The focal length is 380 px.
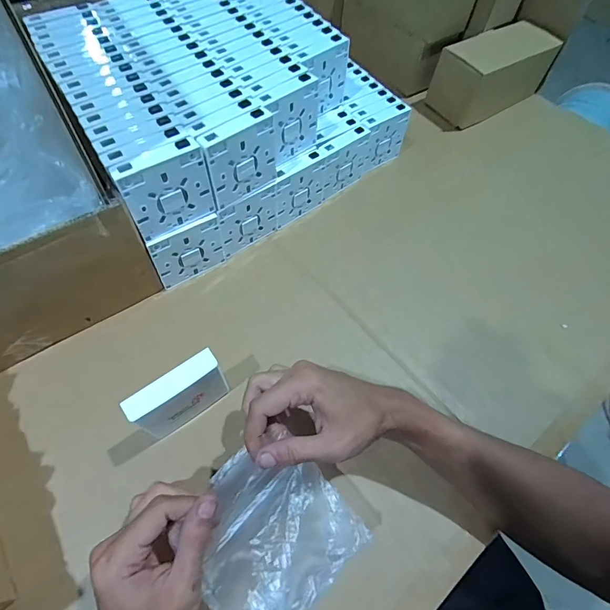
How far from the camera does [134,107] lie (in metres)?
0.391

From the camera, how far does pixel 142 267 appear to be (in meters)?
0.433

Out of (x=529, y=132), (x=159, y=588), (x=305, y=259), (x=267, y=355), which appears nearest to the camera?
(x=159, y=588)

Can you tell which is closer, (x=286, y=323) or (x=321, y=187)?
(x=286, y=323)

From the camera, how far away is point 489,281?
79.6 cm

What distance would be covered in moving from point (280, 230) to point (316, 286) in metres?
0.112

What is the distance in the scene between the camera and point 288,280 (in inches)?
19.59

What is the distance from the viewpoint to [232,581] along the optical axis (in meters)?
0.290

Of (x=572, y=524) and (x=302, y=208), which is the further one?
(x=302, y=208)

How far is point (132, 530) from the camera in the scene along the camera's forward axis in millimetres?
256

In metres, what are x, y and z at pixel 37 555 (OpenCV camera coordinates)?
(-0.240, 0.225, 0.340)

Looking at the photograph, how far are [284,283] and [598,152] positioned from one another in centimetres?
63.4

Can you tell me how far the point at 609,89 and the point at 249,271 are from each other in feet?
5.858

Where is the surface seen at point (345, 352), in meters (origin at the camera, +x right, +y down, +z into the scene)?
(0.050, 0.057, 0.460)

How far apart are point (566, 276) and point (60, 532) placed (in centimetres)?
85.6

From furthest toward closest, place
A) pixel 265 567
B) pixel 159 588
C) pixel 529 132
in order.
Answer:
1. pixel 529 132
2. pixel 265 567
3. pixel 159 588

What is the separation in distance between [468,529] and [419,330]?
0.210 meters

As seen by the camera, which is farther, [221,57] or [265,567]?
[221,57]

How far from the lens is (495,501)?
1.078 feet

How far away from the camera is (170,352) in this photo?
44.9 cm

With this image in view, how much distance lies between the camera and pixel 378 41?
72.1 cm

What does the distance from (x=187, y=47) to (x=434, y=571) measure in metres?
0.618

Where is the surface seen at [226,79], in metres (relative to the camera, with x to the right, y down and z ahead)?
(-0.088, -0.254, 0.426)
